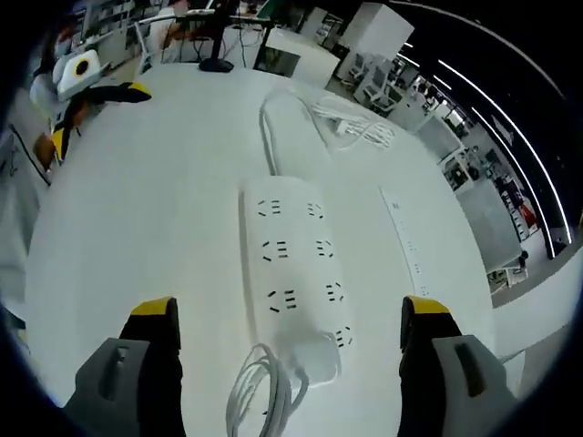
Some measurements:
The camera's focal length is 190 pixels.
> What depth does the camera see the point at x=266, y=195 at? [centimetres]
The point at x=266, y=195 sits about 20.0 cm away.
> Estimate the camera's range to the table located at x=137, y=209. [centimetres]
Looks like 16.3 cm.
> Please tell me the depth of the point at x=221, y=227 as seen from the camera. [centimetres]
I'd estimate 19.7 cm.
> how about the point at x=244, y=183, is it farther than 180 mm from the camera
yes
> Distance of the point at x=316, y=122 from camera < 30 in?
yes
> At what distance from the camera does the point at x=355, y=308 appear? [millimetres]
195 mm.
